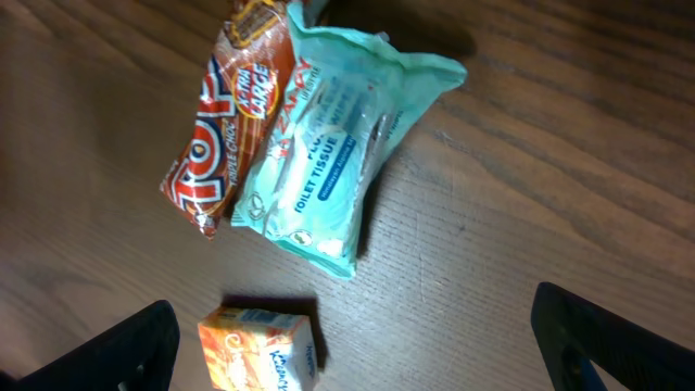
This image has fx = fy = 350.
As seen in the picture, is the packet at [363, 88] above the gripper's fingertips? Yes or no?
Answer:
Yes.
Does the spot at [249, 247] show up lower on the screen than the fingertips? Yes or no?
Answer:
No.
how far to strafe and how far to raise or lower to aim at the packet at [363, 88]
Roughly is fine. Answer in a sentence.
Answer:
0 inches to the right and 2 inches up should do it.
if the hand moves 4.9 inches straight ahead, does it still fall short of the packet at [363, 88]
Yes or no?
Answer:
no
